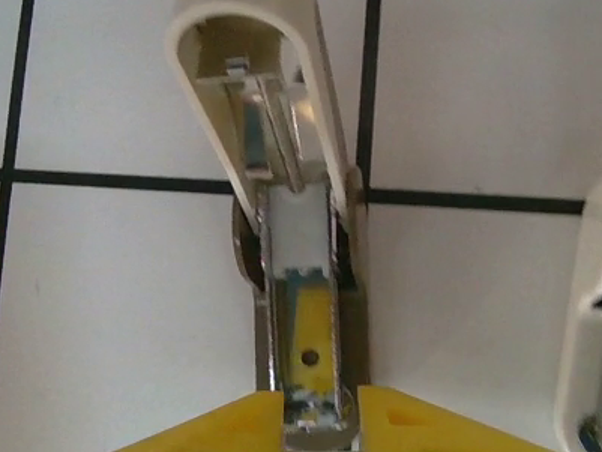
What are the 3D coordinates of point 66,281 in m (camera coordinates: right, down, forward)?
(-0.063, 0.015, 0.162)

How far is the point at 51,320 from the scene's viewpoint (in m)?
0.16

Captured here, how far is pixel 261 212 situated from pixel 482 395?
69 mm

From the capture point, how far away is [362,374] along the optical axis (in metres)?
0.14

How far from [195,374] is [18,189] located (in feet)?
0.24

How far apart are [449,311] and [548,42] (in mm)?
70

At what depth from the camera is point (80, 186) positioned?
0.16 metres

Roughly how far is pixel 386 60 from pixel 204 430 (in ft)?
0.34

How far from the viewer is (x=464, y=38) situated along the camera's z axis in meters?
0.15

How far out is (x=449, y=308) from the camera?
143 millimetres

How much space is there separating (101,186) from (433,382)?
100 millimetres

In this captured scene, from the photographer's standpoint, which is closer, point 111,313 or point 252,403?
point 252,403

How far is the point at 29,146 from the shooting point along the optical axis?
16.6 centimetres

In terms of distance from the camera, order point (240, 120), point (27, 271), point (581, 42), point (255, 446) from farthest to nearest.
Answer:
1. point (27, 271)
2. point (581, 42)
3. point (240, 120)
4. point (255, 446)

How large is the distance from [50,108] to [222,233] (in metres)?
0.06

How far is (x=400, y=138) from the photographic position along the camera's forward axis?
147 mm

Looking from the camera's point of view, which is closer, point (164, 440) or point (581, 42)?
point (164, 440)

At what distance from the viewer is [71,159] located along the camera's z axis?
0.16 metres

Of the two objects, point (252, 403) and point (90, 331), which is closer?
point (252, 403)

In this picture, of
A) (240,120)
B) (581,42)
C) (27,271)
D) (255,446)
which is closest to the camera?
(255,446)

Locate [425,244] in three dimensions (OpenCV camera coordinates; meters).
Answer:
(0.030, 0.004, 0.145)

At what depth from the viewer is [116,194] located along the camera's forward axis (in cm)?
16.0

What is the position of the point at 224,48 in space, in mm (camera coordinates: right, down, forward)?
(-11, -26, 87)
